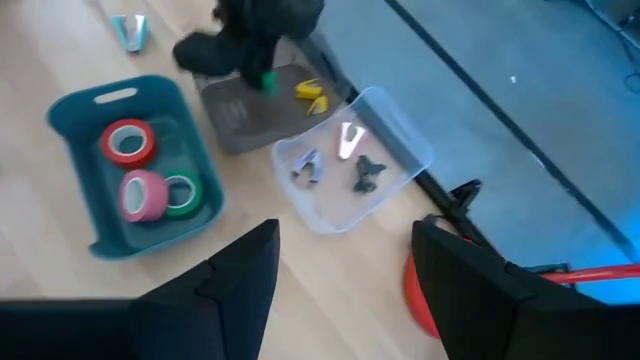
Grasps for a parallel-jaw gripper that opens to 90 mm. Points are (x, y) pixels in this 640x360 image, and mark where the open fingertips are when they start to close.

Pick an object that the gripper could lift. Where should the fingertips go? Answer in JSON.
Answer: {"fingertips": [[353, 171], [384, 174]]}

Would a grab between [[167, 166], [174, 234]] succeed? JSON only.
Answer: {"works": false, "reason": "slips"}

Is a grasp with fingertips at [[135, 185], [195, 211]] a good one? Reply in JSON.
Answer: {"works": false, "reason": "finger_hits_object"}

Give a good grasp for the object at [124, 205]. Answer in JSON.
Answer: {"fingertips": [[154, 165], [164, 231]]}

